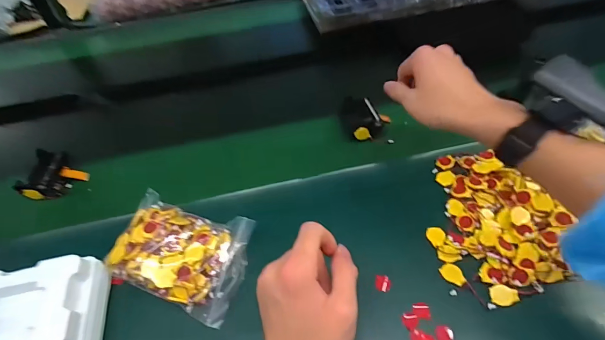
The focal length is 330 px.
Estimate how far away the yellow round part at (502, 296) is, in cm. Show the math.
Edges: (489, 295), (519, 295)
Real size ≈ 3.0 cm
Size in the image = 519 - 489 = 30 px
Distance from the camera = focal length * real size / size in the image = 330 * 3.0 / 30 = 33.0 cm
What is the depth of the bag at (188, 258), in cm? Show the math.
Edges: (129, 223), (243, 280)
Real size ≈ 14.4 cm
Size in the image = sqrt((243 - 129)^2 + (280 - 223)^2) = 127 px
Distance from the camera = focal length * real size / size in the image = 330 * 14.4 / 127 = 37.4 cm
